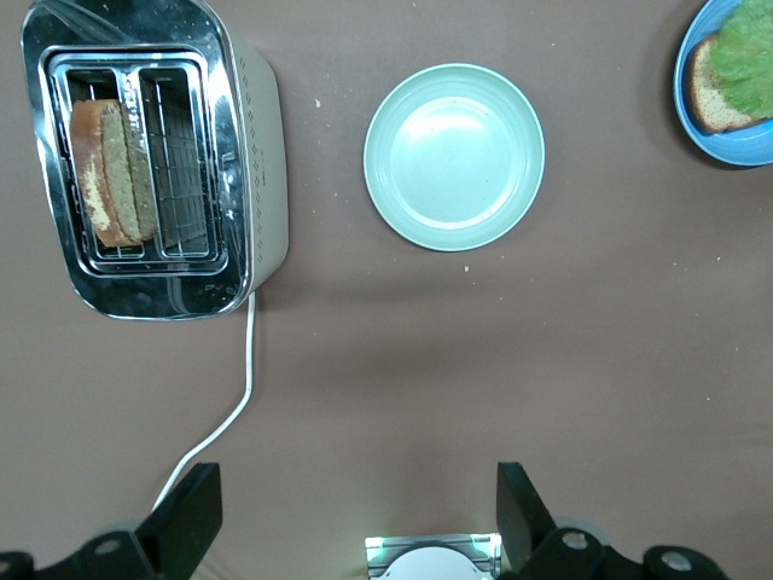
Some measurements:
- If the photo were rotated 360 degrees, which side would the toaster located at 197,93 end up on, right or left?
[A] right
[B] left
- [B]
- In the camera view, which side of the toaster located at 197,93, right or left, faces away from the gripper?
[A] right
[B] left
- [B]
